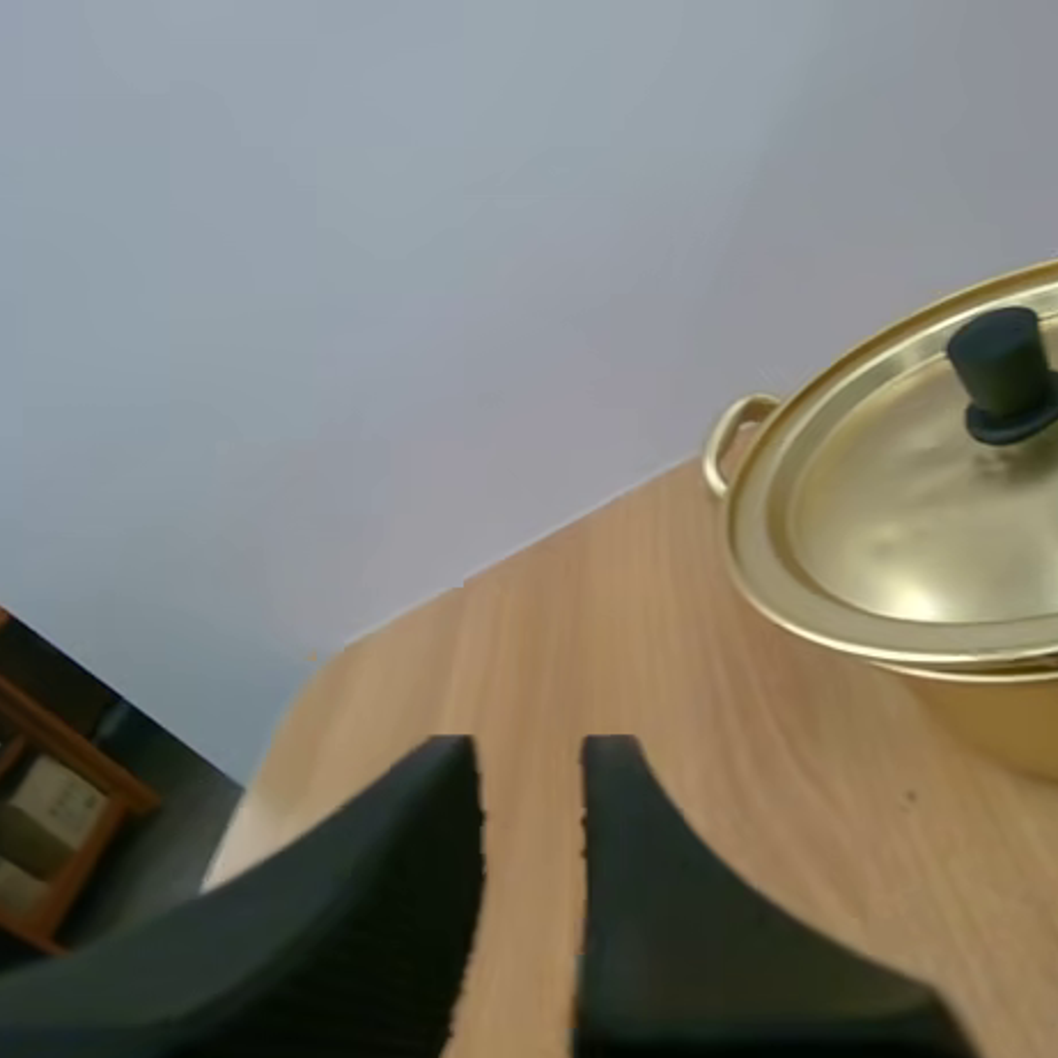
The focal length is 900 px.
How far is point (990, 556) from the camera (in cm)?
20.8
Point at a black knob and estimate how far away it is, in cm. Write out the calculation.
Location: (1020, 395)
Edge pixels: (975, 320), (1034, 434)
Span in the image = sqrt((1034 - 975)**2 + (434 - 320)**2) = 128 px
Real span ~ 3.2 cm
Distance from the camera = focal length * real span / span in the image = 900 * 3.2 / 128 = 22.5 cm
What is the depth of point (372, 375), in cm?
46.8
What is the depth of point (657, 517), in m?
0.465
